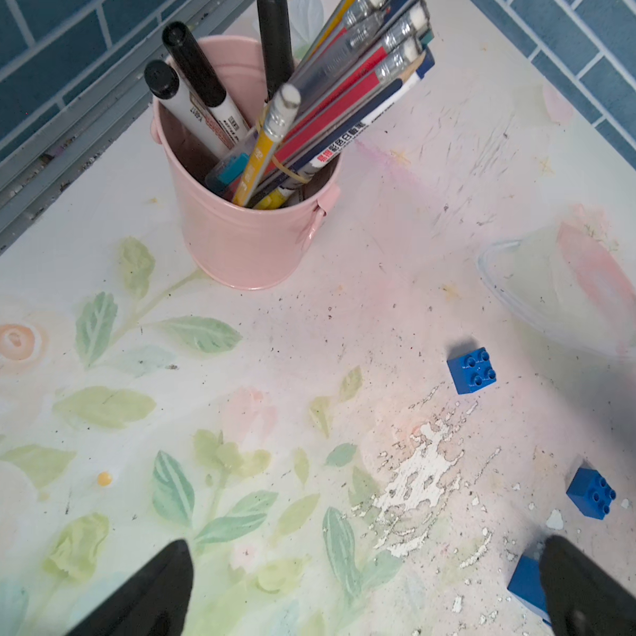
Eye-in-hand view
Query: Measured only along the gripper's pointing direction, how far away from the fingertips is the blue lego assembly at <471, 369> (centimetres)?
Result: 21.0cm
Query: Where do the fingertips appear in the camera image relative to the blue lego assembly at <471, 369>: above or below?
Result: Below
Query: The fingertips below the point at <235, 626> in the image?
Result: No
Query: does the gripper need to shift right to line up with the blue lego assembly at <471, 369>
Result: Yes
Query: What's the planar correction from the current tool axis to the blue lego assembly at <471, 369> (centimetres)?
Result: 9.3cm to the right and 7.8cm down
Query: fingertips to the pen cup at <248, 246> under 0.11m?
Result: No
